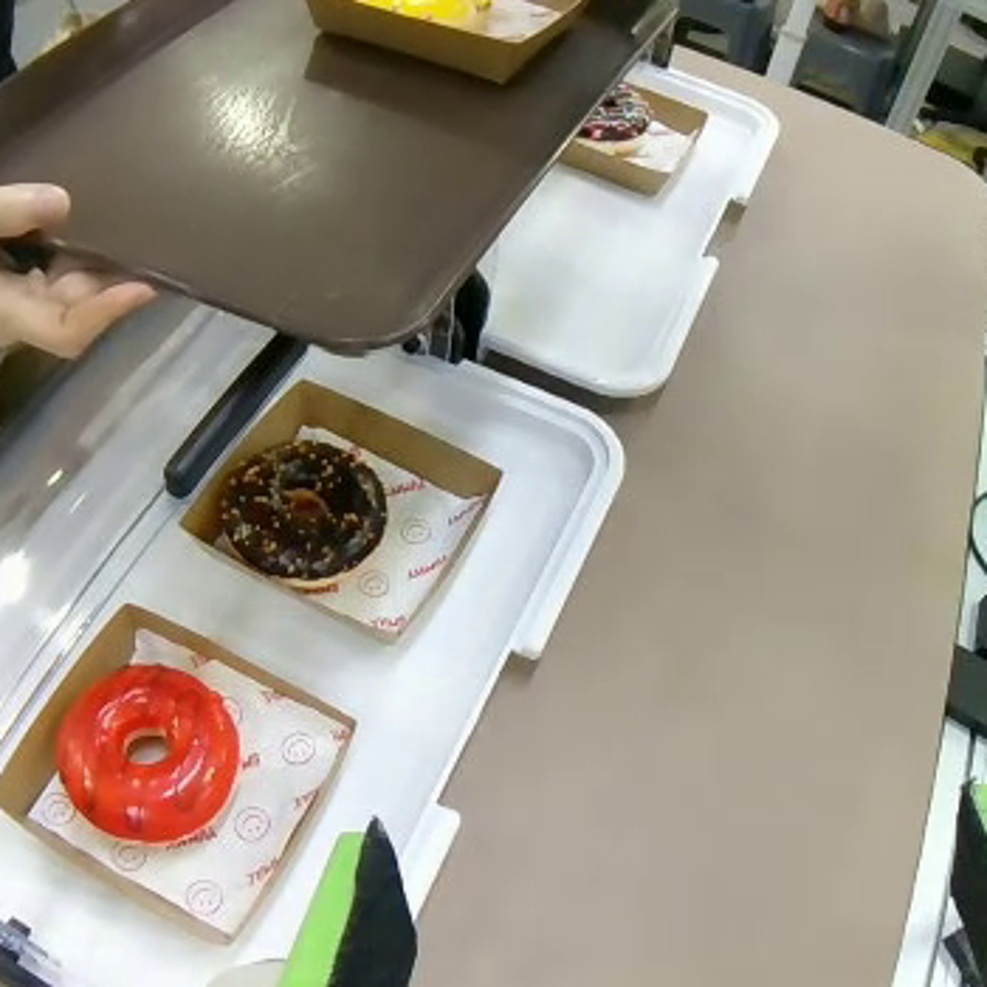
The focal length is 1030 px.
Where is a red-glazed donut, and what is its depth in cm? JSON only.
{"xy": [148, 802], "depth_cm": 43.7}
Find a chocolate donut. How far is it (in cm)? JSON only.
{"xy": [303, 511], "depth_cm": 55.8}
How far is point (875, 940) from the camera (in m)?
0.513
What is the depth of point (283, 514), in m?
0.553
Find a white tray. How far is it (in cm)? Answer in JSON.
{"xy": [599, 272], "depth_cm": 76.4}
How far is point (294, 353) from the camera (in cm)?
40.5
